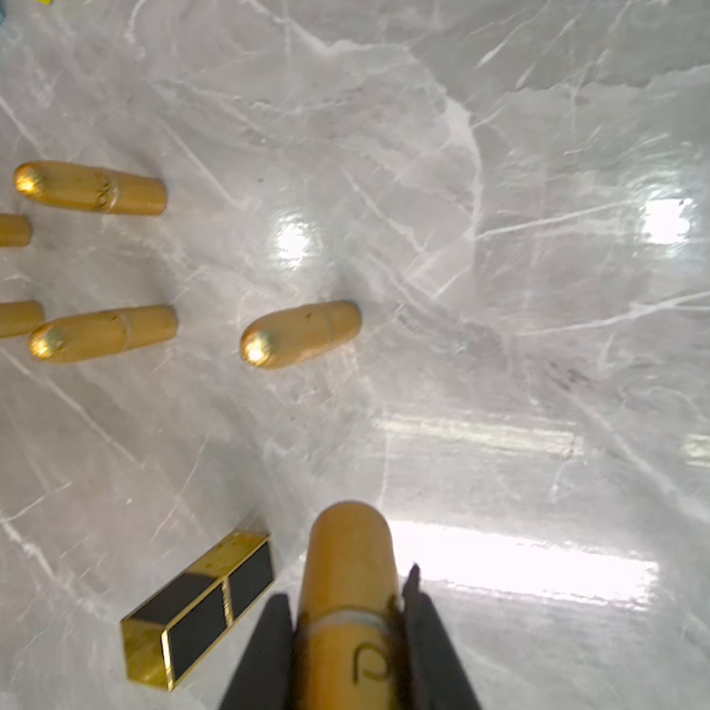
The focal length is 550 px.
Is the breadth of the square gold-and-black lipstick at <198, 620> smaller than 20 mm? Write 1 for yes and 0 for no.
0
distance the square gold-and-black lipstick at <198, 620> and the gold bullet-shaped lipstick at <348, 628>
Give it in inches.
They're about 6.5 in apart.
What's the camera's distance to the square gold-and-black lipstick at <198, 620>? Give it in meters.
Depth: 0.219 m.
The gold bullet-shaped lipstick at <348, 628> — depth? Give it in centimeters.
I'd say 8.2 cm.
